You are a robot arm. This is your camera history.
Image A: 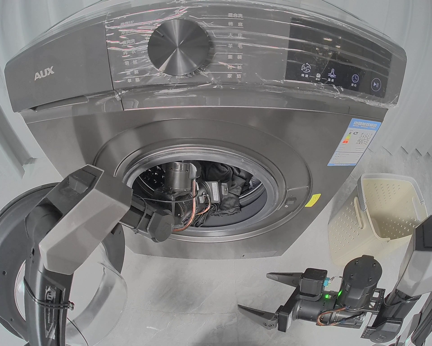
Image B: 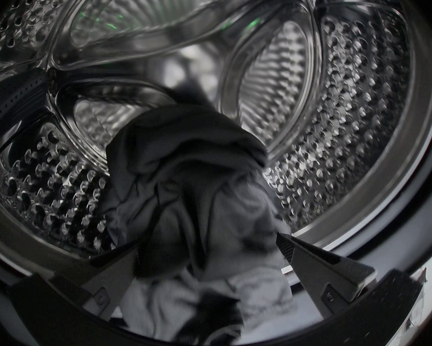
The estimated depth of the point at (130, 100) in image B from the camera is 15 centimetres.
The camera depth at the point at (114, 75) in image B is 12 centimetres.
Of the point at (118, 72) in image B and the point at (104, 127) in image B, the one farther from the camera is the point at (104, 127) in image B.
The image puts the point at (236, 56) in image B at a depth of 13 centimetres.
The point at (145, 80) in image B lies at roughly 13 centimetres from the camera.
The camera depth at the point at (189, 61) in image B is 12 centimetres.
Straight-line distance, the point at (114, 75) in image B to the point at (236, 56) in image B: 16 centimetres.
